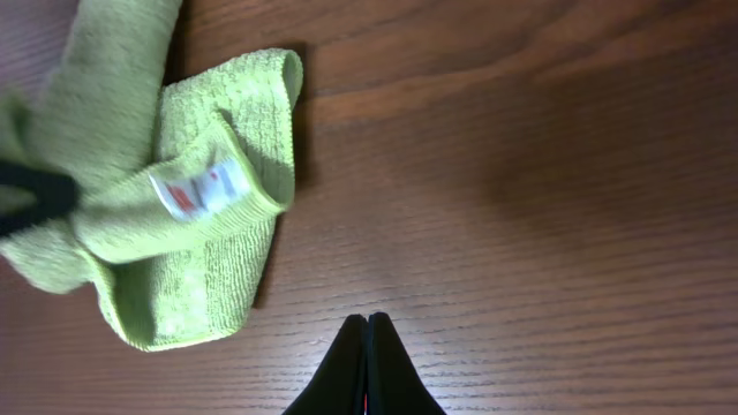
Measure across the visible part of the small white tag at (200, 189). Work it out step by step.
Physical size: about 1.9 cm
Opposite edges: (198, 175), (206, 215)
Apparent size = sqrt((206 - 198)^2 + (215 - 175)^2) = 41 px
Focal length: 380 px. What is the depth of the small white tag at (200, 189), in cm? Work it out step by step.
Depth = focal length * physical size / apparent size = 380 * 1.9 / 41 = 17.6 cm
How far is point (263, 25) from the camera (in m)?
0.205
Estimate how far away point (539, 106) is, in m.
0.163
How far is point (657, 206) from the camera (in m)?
0.149
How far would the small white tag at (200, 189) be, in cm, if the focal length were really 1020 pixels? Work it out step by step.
Depth = focal length * physical size / apparent size = 1020 * 1.9 / 41 = 47.3 cm
